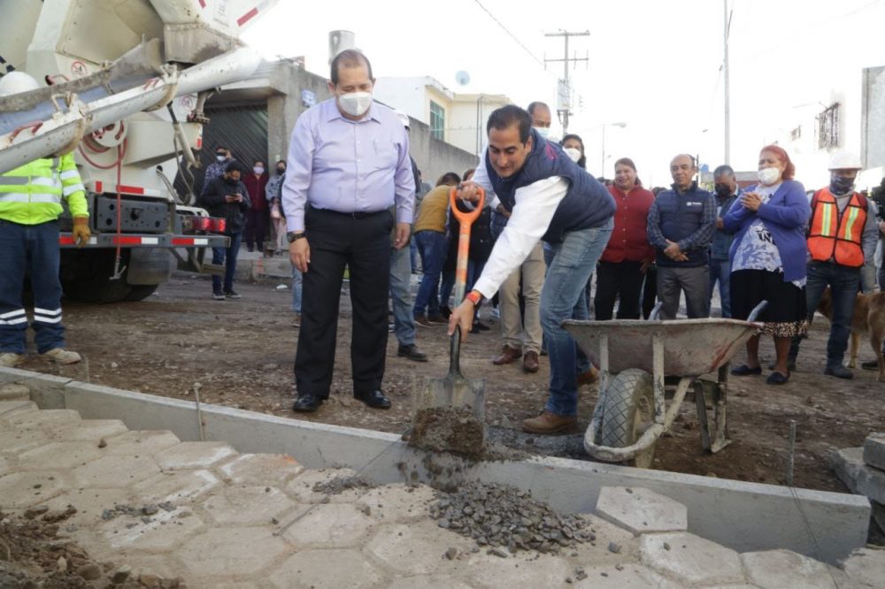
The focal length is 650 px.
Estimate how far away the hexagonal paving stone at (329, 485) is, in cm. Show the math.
Endpoints: (285, 487), (372, 484)
True size ≈ 33.5 cm
Apparent size = sqrt((372 - 285)^2 + (487 - 484)^2) = 87 px
Depth = focal length * true size / apparent size = 650 * 33.5 / 87 = 250.3 cm
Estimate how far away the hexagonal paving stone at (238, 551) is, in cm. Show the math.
Endpoints: (178, 552), (286, 549)
True size ≈ 34.0 cm
Apparent size = sqrt((286 - 178)^2 + (552 - 549)^2) = 108 px
Depth = focal length * true size / apparent size = 650 * 34.0 / 108 = 204.6 cm
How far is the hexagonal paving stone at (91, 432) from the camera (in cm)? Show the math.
Endpoints: (55, 431), (127, 431)
True size ≈ 34.2 cm
Apparent size = 127 - 55 = 72 px
Depth = focal length * true size / apparent size = 650 * 34.2 / 72 = 308.8 cm
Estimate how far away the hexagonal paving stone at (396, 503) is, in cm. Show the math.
Endpoints: (357, 502), (434, 502)
True size ≈ 28.7 cm
Apparent size = 434 - 357 = 77 px
Depth = focal length * true size / apparent size = 650 * 28.7 / 77 = 242.3 cm
